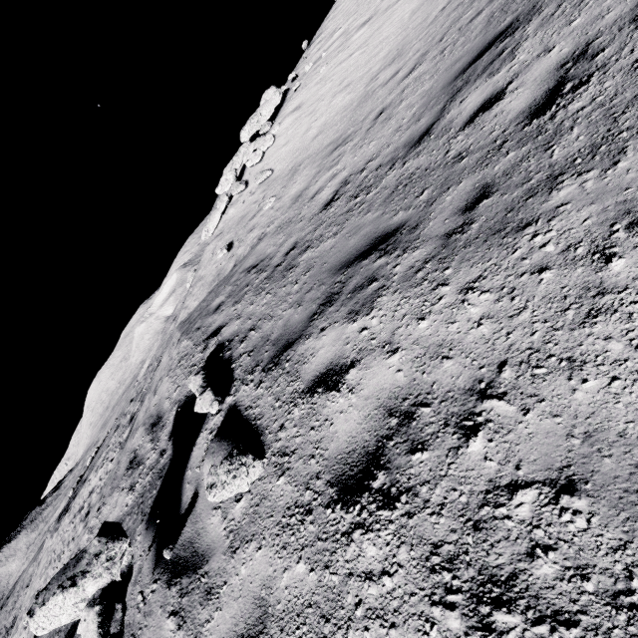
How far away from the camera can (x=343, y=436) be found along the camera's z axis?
2.66 m

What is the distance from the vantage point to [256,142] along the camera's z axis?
14977 millimetres

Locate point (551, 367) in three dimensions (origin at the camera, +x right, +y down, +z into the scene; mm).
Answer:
(1323, 275, 1813)

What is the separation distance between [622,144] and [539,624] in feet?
9.83

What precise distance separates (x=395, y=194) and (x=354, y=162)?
9.20 ft

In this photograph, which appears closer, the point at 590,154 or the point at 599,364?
the point at 599,364

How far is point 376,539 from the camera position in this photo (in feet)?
6.56

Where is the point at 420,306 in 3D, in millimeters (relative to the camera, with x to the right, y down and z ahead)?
(893, -110, 2816)

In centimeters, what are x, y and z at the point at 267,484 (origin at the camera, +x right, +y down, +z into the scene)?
(-48, 155, 299)

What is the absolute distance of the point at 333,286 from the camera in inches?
171

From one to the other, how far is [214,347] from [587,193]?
5717 mm

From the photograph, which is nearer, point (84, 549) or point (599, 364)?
point (599, 364)

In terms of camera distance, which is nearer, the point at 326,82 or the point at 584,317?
the point at 584,317

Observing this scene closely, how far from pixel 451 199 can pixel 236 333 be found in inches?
161

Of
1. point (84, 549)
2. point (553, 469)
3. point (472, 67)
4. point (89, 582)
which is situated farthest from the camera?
point (472, 67)

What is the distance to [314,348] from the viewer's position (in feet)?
12.1

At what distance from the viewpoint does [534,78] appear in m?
3.69

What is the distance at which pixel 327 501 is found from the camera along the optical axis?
241 cm

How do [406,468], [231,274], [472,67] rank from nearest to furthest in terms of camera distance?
[406,468]
[472,67]
[231,274]

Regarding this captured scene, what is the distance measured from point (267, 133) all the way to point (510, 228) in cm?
1573

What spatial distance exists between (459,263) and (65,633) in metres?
6.86

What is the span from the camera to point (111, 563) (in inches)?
129

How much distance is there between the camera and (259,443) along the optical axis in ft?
11.3
